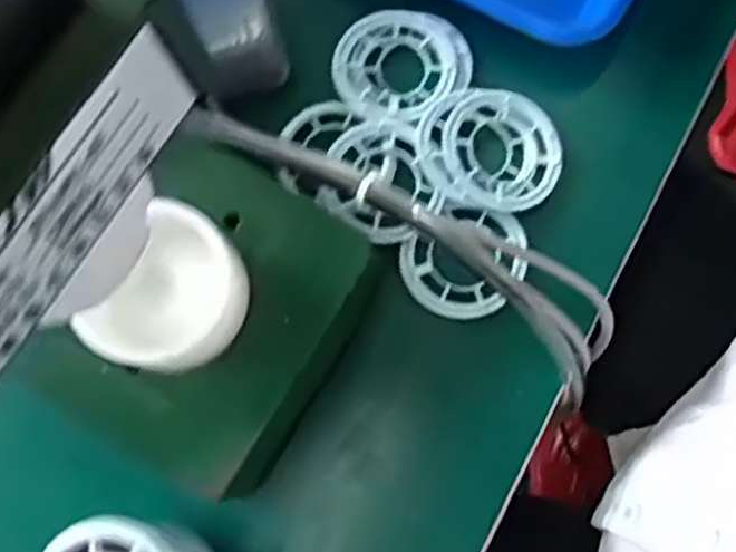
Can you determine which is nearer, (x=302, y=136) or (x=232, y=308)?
(x=232, y=308)

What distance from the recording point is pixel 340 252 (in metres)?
0.341

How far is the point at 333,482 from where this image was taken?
369mm

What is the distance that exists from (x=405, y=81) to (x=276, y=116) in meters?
0.065

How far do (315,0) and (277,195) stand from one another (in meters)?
0.138

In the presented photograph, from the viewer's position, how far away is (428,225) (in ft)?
1.098

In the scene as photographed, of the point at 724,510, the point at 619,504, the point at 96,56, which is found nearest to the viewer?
the point at 96,56

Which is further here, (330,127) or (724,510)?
(330,127)

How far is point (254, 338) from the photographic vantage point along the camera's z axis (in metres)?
0.338

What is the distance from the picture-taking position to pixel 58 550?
12.25 inches

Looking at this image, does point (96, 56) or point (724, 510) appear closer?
point (96, 56)

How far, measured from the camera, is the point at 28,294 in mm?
162

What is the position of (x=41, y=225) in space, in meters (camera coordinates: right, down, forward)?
(-0.057, -0.009, 0.154)

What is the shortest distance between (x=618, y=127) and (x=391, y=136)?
0.124m

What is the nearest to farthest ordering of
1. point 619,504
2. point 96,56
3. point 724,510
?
point 96,56 → point 724,510 → point 619,504

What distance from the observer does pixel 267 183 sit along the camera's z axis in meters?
0.351

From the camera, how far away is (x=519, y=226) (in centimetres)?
37.6

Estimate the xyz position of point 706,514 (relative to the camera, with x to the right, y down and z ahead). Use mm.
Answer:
(139, 98, 326)

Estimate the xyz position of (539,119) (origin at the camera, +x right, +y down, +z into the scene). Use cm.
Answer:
(8.2, -7.4, 38.4)

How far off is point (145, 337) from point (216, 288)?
32 millimetres

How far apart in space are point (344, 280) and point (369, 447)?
0.081 m

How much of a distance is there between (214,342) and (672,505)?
0.676ft

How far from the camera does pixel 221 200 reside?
1.140ft
